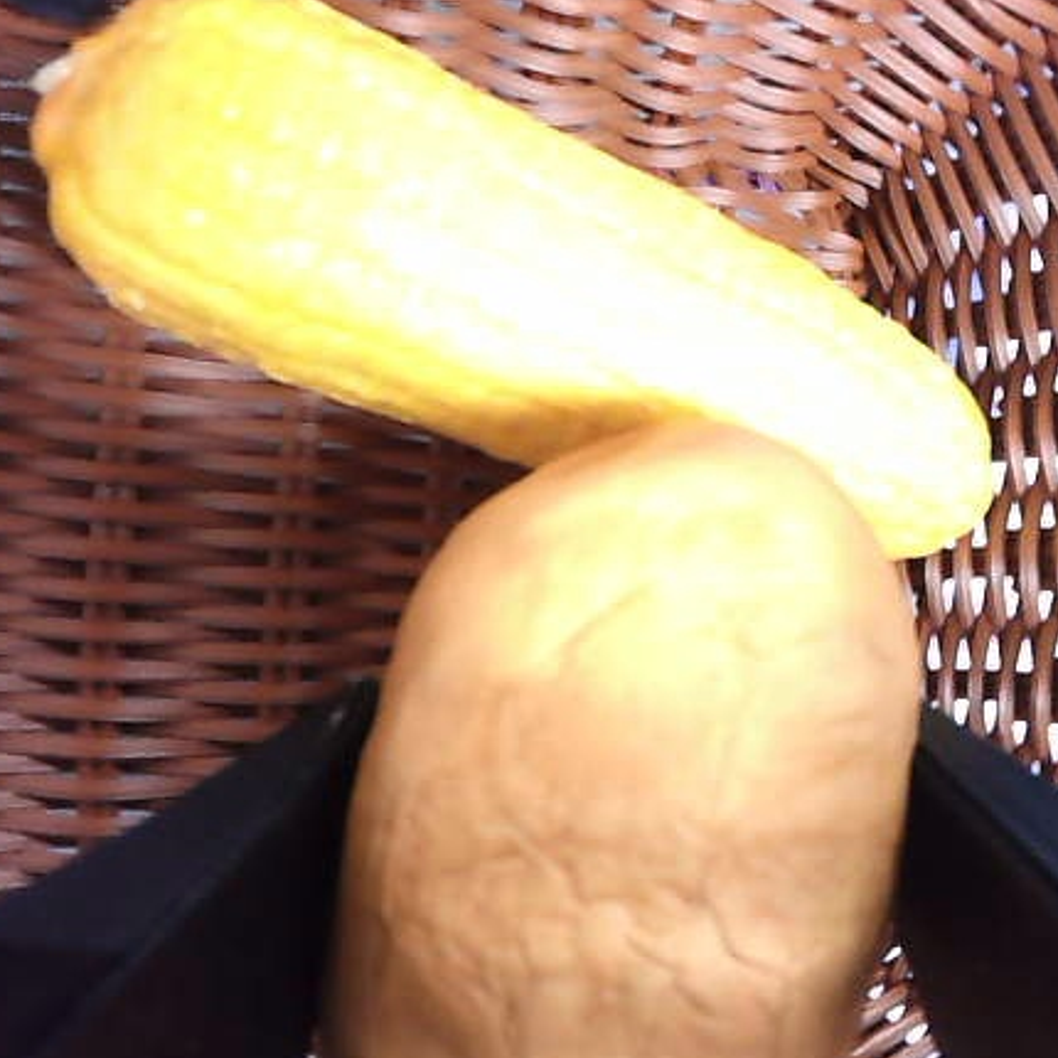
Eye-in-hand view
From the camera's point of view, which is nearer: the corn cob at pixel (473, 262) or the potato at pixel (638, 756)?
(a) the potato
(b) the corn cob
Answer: a
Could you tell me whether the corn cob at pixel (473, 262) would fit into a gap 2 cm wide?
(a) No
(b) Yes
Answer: a
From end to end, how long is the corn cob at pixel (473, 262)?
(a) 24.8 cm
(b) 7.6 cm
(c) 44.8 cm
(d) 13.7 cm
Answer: d
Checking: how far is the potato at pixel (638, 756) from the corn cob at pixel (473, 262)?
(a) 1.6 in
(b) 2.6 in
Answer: b
